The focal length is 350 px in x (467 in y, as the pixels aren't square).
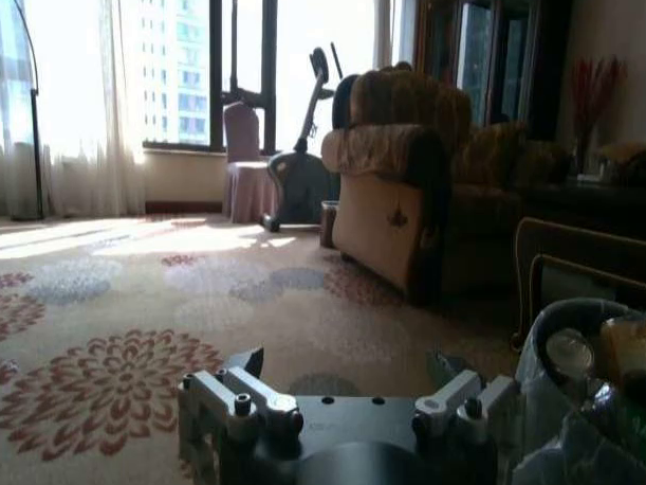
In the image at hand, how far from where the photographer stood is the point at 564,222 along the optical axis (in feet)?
3.94

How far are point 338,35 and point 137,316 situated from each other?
3.64 metres

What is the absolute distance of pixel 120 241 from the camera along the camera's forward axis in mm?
2447

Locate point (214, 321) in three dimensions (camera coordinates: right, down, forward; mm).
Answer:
(-456, 247, 1438)

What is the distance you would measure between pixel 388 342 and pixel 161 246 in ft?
5.76

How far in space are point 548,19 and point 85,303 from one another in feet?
12.66

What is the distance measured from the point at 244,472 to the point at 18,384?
1249mm

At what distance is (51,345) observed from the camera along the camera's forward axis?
1184 mm

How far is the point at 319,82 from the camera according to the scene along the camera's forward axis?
3.33 meters

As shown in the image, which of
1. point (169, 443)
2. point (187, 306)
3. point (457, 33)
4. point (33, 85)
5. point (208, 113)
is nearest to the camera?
point (169, 443)

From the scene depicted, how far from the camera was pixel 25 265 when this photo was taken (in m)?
1.88

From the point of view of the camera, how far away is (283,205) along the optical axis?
10.555ft

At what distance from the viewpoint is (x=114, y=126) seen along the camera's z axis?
3.19 m

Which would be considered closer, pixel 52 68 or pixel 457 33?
pixel 52 68

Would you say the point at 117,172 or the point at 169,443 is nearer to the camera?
the point at 169,443

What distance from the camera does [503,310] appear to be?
175.6 centimetres

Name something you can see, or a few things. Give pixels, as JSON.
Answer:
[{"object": "bin", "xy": [574, 413]}]

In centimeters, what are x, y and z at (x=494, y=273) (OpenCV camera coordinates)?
(94.9, 12.9, 188.3)
